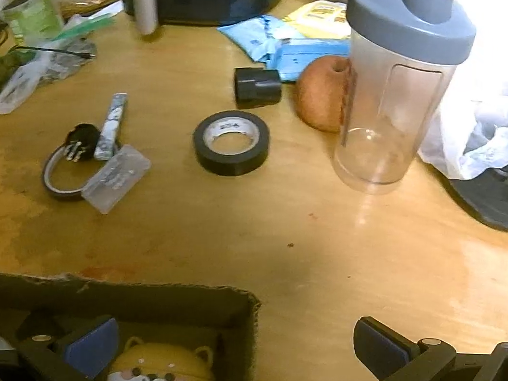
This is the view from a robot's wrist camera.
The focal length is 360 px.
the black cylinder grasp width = 1.9 inches
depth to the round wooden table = 11.6 inches
